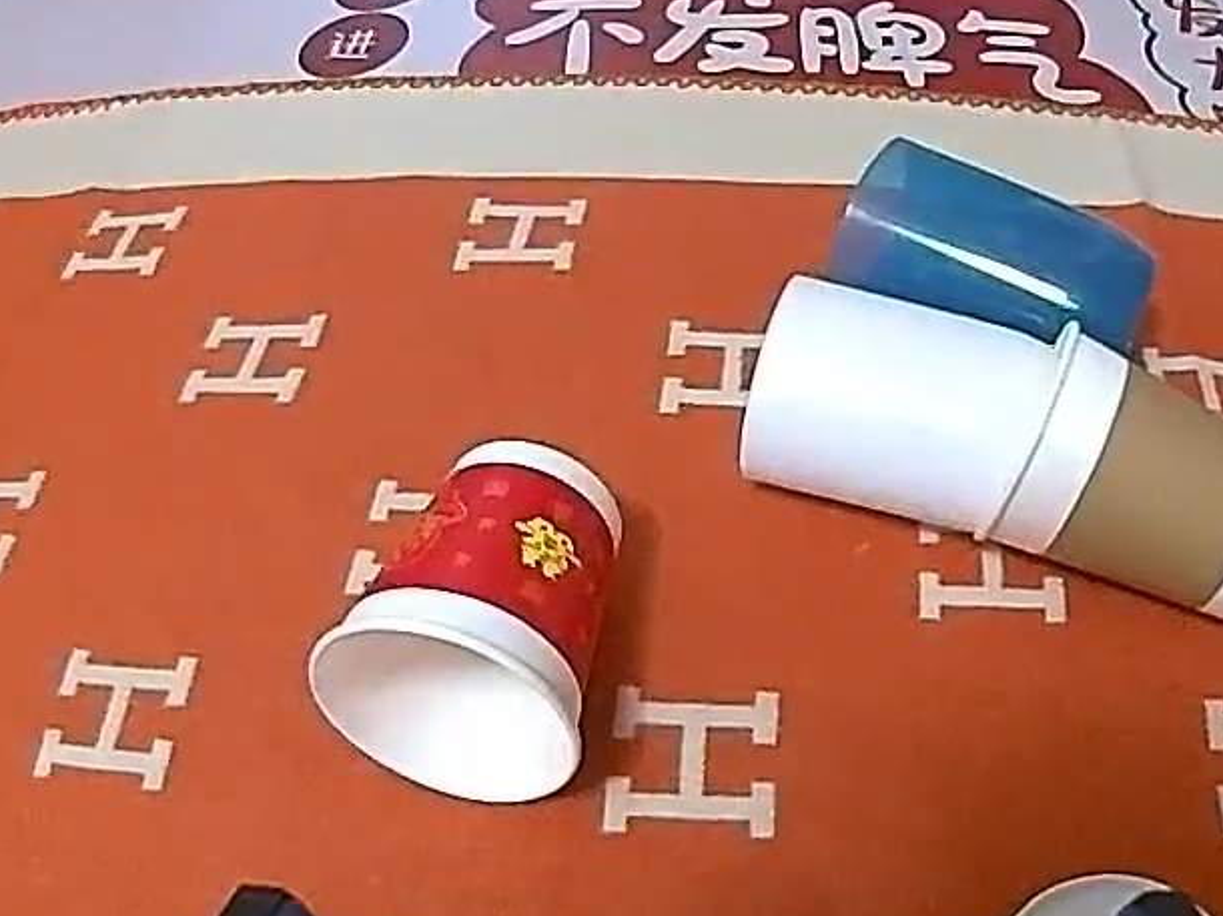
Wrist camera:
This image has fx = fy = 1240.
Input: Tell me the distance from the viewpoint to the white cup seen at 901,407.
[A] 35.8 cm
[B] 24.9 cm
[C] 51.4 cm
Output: [A]
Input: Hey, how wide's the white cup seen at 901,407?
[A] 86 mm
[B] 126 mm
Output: [A]
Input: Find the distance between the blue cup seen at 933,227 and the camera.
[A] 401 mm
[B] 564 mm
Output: [A]
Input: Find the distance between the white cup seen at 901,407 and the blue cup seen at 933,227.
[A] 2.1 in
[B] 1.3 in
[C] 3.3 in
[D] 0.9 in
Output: [C]
